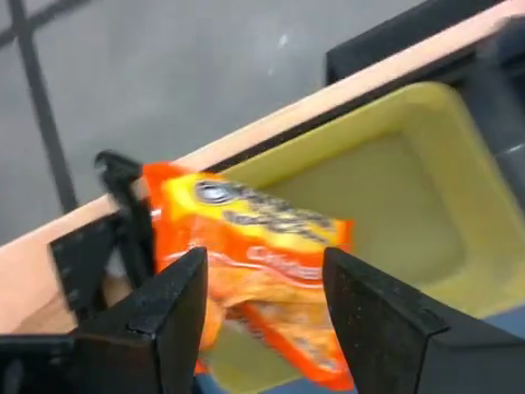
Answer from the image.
What's the depth to the yellow bin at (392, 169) in cm? Roughly is fine. Leave out the unit. Answer: 26
Robot, is the packet under 4.6 centimeters from your finger tips? Answer: no
how much left or right till im lined up with the yellow bin
(in cm) Roughly is fine. Answer: right by 10
